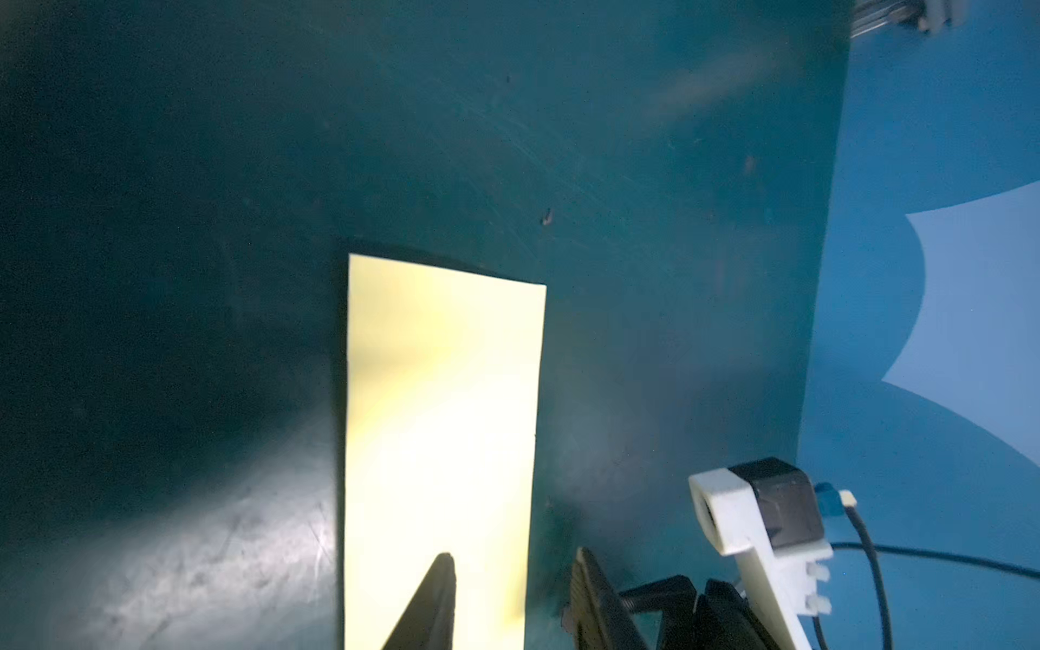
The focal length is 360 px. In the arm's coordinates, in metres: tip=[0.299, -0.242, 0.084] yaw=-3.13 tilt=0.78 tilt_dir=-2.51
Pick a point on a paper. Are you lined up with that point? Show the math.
Paper: pixel (444, 421)
Where the gripper would land if lowered vertically: (401, 468)
Error right in the image ≈ 0.019 m
Error up in the image ≈ 0.015 m
Image right, in the arm's axes = (cos(yaw), sin(yaw)) = (cos(-3.13), sin(-3.13)) = (-1.000, -0.012)
Image up, in the arm's axes = (-sin(yaw), cos(yaw)) = (0.012, -1.000)
Move = error right × image right + error up × image up = 0.019 × (-1.000, -0.012) + 0.015 × (0.012, -1.000) = (-0.019, -0.015) m
New position = tip + move = (0.299, -0.242) + (-0.019, -0.015) = (0.280, -0.257) m
Distance to move = √((-0.019)² + (-0.015)²) = 0.024 m
Lined up (within 0.02 m)? 0.024 ≥ 0.02, so no
